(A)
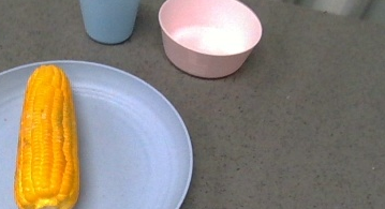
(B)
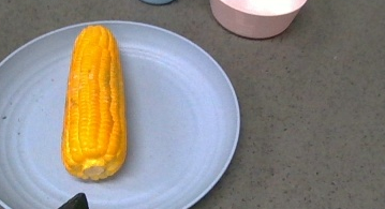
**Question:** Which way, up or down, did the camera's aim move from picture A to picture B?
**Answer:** down

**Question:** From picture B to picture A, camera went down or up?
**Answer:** up

